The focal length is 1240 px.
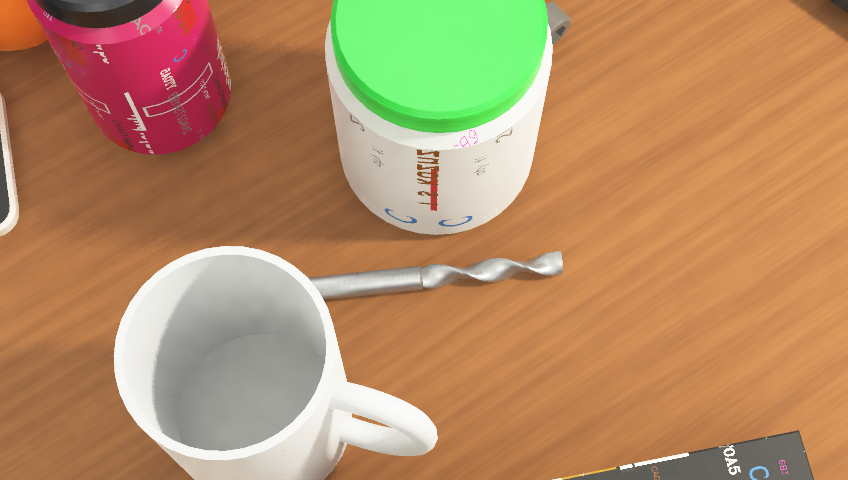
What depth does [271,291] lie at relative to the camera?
1.485ft

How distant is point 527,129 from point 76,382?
0.211 m

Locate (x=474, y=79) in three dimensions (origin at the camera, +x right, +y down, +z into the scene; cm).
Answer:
(1.8, -5.6, 43.0)

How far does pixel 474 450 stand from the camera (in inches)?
19.56

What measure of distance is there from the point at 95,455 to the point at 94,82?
14.8 cm

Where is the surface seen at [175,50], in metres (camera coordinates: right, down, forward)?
(-0.094, -0.072, 0.470)

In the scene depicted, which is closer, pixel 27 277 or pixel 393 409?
pixel 393 409

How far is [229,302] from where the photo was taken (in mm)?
467

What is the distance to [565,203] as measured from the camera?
534mm

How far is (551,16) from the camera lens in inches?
21.46

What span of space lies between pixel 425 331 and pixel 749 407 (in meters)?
0.135

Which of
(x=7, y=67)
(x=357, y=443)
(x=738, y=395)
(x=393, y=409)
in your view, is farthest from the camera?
(x=7, y=67)

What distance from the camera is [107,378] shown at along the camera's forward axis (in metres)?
0.507

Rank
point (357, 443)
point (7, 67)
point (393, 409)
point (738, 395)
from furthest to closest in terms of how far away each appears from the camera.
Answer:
point (7, 67)
point (738, 395)
point (357, 443)
point (393, 409)

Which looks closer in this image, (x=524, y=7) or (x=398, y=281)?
(x=524, y=7)

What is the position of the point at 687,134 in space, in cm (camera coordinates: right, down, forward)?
(11.6, -4.6, 54.6)

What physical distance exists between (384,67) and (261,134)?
129mm

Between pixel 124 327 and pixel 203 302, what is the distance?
50 mm

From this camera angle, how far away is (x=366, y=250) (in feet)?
1.728

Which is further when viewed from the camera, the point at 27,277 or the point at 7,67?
the point at 7,67

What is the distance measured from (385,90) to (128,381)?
0.430ft

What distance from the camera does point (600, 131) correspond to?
0.546 m

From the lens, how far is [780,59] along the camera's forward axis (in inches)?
21.99
